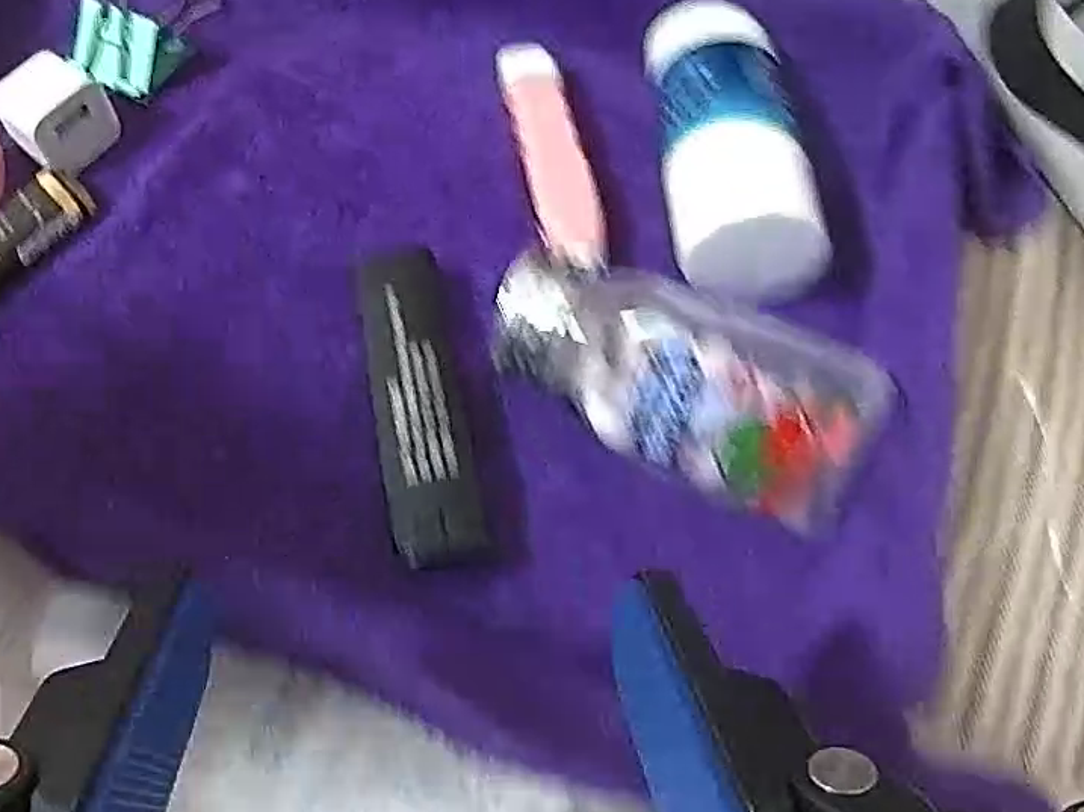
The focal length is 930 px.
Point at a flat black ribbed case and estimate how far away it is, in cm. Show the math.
Position in the image: (427, 406)
Edge pixels: (374, 421), (463, 403)
Apparent span = √((463 − 374)² + (421 − 403)²) = 91 px
Physical span ≈ 2.0 cm
Depth = focal length × physical span / apparent span = 930 × 2.0 / 91 = 20.4 cm
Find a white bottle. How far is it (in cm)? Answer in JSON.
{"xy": [737, 148], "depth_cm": 20.0}
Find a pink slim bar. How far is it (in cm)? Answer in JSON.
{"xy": [555, 148], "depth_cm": 23.6}
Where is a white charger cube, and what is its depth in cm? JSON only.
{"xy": [49, 111], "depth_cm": 25.2}
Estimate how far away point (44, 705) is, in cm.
8.7
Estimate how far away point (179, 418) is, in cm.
21.9
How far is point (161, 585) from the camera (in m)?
0.111
